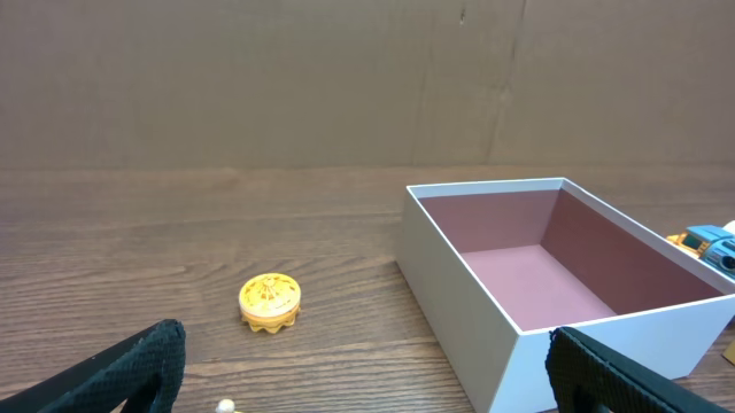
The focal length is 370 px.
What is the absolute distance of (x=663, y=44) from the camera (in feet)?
2.058

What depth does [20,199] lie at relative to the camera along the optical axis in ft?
1.526

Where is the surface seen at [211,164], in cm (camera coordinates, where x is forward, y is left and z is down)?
(58.1, 24.5, -6.8)

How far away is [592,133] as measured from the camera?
0.689 m

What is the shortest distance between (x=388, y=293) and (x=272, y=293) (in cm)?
11.3

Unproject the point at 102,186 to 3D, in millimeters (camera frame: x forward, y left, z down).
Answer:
(507, 365, -30)

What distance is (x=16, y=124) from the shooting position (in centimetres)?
50.2

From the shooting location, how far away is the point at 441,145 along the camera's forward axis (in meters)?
0.642

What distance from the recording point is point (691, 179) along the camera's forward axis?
69.4 cm

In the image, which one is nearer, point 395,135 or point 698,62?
point 395,135

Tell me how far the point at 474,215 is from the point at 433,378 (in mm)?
181

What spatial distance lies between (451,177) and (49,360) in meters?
0.538

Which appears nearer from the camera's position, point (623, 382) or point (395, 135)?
point (623, 382)

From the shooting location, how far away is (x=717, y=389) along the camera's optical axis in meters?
0.295

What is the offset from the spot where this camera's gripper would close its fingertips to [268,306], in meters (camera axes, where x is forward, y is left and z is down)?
(0.211, 0.081, 0.047)

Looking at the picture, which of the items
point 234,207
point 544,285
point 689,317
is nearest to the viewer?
point 689,317

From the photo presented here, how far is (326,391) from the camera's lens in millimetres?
269

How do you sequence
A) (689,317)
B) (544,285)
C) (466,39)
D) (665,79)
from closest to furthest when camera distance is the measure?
(689,317) < (544,285) < (466,39) < (665,79)

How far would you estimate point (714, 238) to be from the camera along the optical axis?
372mm

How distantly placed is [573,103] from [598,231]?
0.371m

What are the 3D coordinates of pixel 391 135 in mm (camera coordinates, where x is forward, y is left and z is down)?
(615, -37, -119)

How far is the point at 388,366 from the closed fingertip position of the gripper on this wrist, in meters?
0.217

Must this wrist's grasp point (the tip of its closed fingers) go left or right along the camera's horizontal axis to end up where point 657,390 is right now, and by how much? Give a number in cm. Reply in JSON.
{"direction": "right", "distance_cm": 5.0}

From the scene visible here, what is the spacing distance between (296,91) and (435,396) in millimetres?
447

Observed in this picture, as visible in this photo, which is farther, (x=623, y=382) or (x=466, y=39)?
(x=466, y=39)

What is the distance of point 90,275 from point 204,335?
0.148 metres

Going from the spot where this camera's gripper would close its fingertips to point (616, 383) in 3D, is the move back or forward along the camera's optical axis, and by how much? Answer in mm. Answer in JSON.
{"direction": "back", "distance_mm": 25}
